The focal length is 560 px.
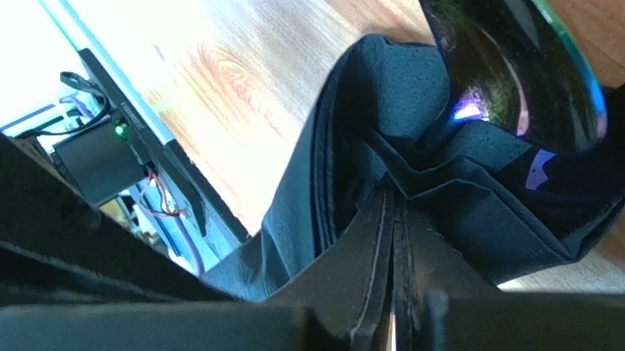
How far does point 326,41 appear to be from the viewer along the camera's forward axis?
0.145 meters

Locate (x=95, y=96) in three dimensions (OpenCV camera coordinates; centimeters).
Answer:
(-19.8, -7.5, 55.1)

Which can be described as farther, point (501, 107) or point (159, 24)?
point (159, 24)

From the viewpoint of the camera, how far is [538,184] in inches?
3.80

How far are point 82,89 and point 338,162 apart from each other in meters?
0.476

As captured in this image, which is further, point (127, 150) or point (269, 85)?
point (127, 150)

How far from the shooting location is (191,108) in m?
0.325

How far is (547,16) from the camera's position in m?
0.076

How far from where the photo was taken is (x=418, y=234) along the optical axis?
4.25 inches

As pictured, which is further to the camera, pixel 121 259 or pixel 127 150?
pixel 127 150

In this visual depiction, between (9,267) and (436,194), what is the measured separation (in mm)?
89

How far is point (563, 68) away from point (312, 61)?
0.090 metres

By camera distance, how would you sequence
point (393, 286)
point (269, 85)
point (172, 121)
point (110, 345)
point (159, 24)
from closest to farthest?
point (110, 345) → point (393, 286) → point (269, 85) → point (159, 24) → point (172, 121)

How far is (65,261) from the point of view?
13.2 centimetres

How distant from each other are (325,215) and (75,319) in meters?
0.114

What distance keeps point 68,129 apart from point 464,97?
0.504 metres

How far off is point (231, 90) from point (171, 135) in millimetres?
228

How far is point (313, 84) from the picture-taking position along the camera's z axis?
167 mm

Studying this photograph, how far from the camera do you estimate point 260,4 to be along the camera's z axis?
0.552ft

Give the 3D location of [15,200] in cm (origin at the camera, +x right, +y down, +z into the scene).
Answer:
(-5.9, 0.5, 12.3)

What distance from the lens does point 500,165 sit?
0.103 meters

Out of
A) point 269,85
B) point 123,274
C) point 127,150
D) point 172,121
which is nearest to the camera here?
point 123,274

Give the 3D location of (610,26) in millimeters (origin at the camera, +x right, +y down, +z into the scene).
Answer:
(41, -21, 72)
